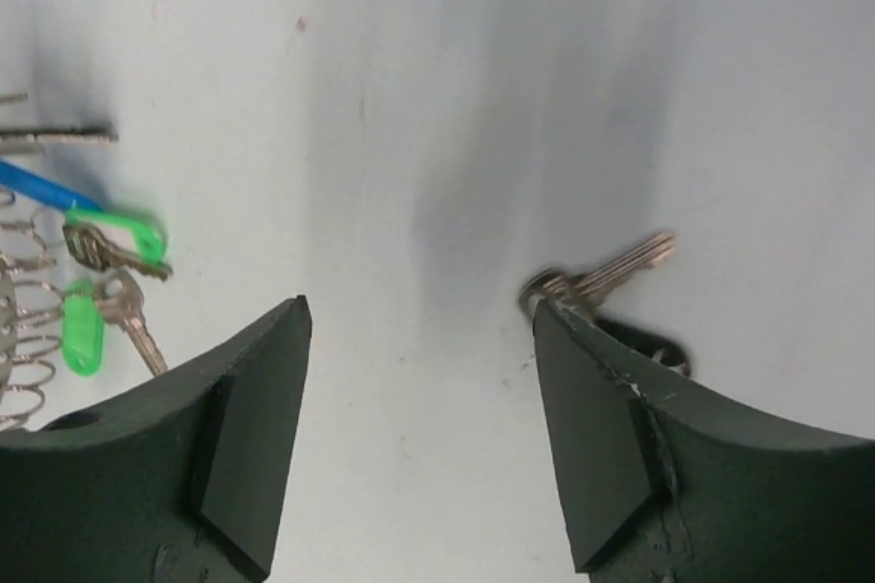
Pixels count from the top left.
> Between the green tag at pixel (84,326) and the silver key at pixel (586,291), which has the larger pixel column number, counting from the image's left edge: the green tag at pixel (84,326) or the silver key at pixel (586,291)? Return JSON.
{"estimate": "the silver key"}
> In a mirrored, selfie-style preview of this shot, which way from the silver key at pixel (586,291) is the green tag at pixel (84,326): left or right? Return JSON.
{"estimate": "right"}
> Suppose the small key at pixel (118,296) stays put and the gripper edges left from the camera's view. Does the gap between them shrink? Return JSON.
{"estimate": "yes"}
